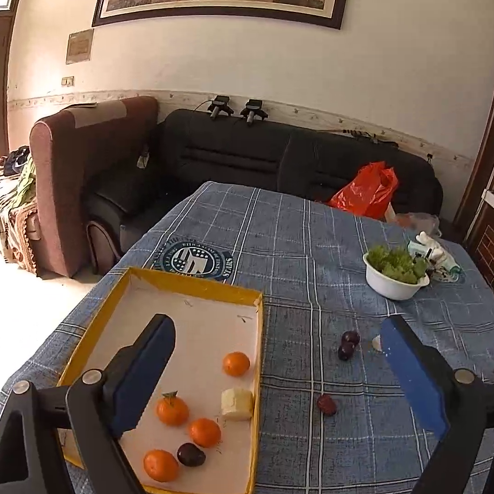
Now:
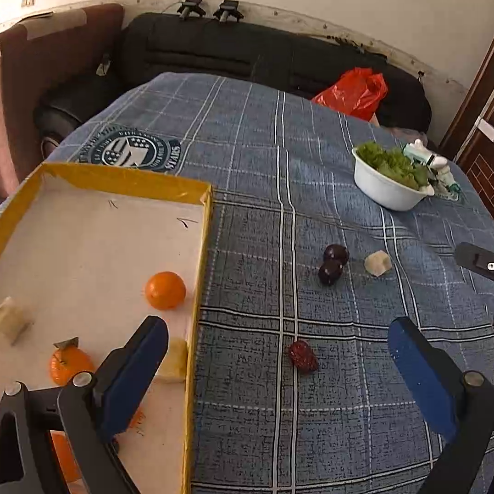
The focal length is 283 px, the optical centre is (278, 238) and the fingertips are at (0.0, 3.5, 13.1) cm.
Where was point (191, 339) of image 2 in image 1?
[256, 394]
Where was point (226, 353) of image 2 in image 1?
[276, 403]
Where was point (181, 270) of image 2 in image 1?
[246, 350]
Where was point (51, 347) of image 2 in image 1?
[159, 396]
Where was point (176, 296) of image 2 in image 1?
[244, 368]
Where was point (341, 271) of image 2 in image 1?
[354, 350]
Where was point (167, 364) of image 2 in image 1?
[241, 405]
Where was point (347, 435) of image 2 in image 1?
[358, 455]
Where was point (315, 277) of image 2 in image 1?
[336, 354]
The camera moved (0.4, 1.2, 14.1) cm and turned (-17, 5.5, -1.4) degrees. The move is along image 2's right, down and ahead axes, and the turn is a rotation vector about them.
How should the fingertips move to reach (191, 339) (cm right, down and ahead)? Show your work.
In image 1: (256, 394)
Lens distortion: too large to triangulate
Estimated depth ≈ 17.9 cm
Right of the camera ≈ -6.0 cm
Down from the camera ≈ 6.9 cm
Offset = (right, down, depth) - fingertips = (-6.0, 6.9, 17.9) - (0.0, 3.5, 13.1) = (-6.0, 3.4, 4.8) cm
Would the fingertips close on that exact spot? no
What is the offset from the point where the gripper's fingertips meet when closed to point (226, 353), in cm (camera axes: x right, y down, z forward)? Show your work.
In image 1: (276, 403)
Lens distortion: too large to triangulate
Estimated depth ≈ 21.9 cm
Right of the camera ≈ -4.3 cm
Down from the camera ≈ 9.6 cm
Offset = (right, down, depth) - fingertips = (-4.3, 9.6, 21.9) - (0.0, 3.5, 13.1) = (-4.3, 6.1, 8.8) cm
Would the fingertips close on that exact spot? no
